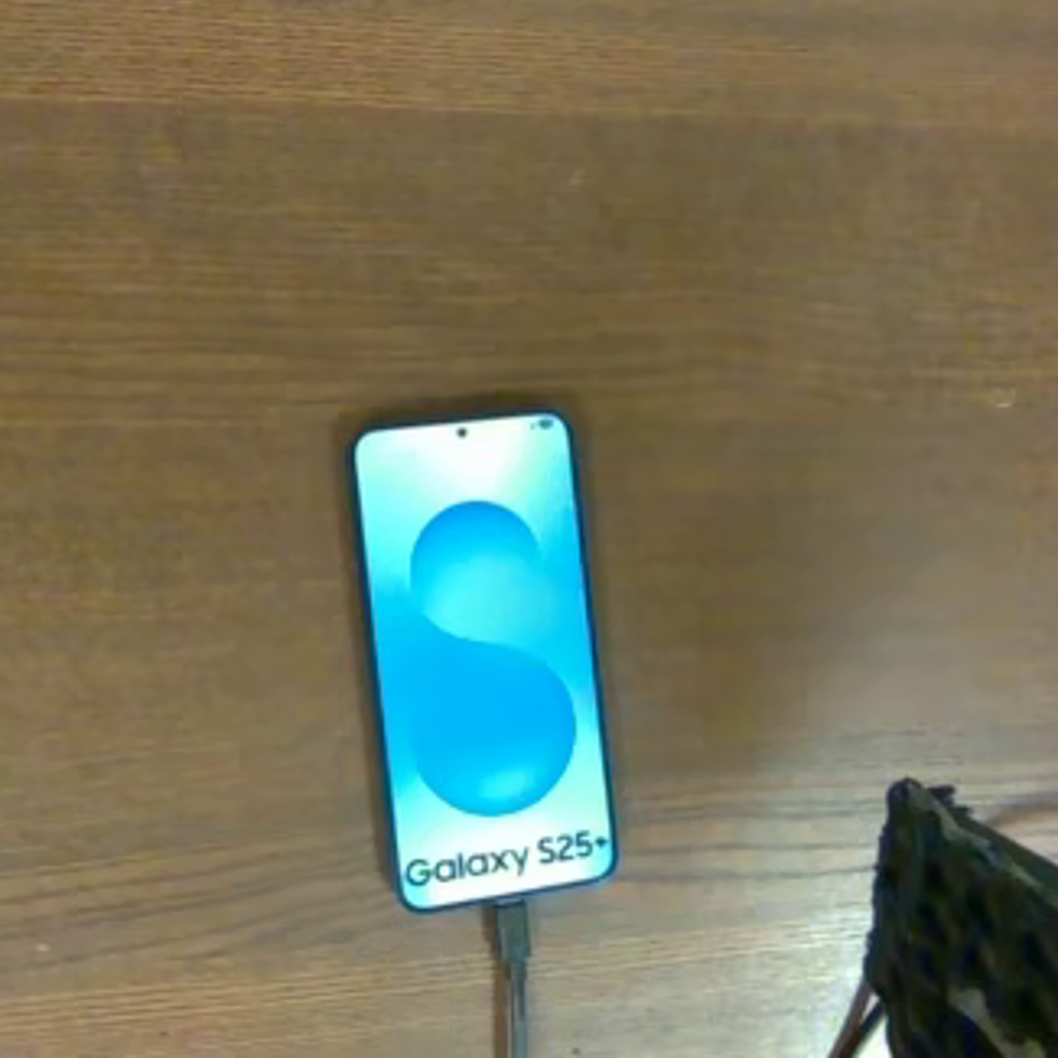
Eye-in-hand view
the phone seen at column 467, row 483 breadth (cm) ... 7
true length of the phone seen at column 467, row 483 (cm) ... 16
